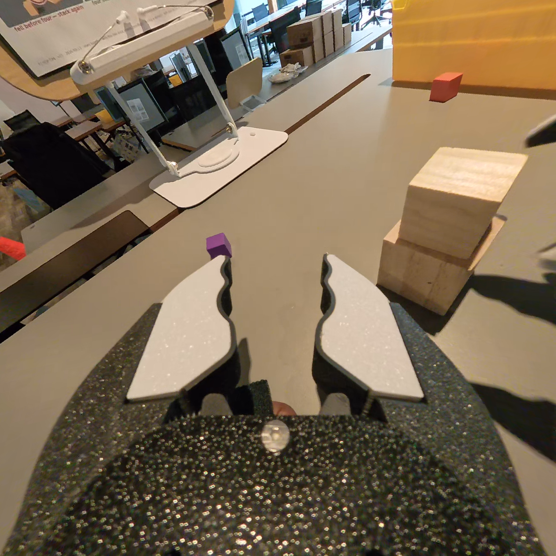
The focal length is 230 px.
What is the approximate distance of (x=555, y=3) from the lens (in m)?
0.248

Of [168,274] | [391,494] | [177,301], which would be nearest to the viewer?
[391,494]

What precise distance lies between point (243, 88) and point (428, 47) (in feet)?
5.692

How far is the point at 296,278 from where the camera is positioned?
214 mm

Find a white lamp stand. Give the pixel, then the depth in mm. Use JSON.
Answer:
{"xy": [217, 162], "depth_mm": 385}

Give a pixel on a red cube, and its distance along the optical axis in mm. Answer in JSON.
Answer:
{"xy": [444, 87], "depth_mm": 327}

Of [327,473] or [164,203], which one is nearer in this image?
[327,473]

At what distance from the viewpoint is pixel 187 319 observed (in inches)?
3.33

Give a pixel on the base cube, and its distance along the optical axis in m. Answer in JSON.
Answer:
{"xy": [421, 276], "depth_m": 0.151}

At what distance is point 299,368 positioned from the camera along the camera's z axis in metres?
0.166

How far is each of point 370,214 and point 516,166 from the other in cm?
13.4

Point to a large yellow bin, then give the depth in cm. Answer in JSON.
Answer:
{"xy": [481, 39], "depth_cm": 30.8}

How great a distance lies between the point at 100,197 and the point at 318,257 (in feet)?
6.552

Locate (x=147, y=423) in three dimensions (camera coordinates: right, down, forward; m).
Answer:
(-0.031, 0.035, 0.055)

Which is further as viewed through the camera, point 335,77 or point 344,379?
point 335,77

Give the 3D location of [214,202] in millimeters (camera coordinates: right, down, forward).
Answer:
(-90, -107, 331)

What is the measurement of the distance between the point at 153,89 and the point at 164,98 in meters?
0.556

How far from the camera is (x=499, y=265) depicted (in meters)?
0.174

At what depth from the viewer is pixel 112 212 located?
0.394m

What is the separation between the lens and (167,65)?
4.144 metres

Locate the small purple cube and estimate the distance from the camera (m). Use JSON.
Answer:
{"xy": [219, 245], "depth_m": 0.239}

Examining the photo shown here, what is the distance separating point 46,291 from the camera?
0.301m

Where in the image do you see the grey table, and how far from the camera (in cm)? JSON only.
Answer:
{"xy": [301, 186], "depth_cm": 30.2}
